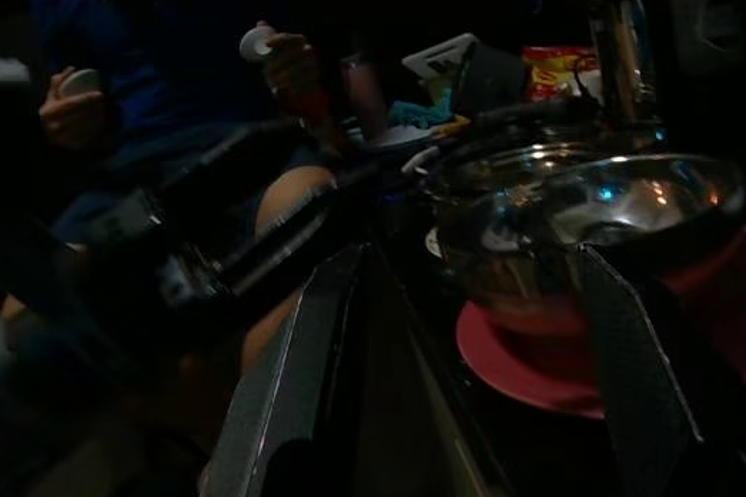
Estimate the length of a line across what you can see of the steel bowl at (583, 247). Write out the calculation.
Actual size ≈ 13.7 cm
Opposite edges: (460, 282), (743, 203)
Size in pixels = sqrt((743 - 460)^2 + (282 - 203)^2) = 294 px
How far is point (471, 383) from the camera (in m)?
0.298
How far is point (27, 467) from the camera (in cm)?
20.1
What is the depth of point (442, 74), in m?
1.319
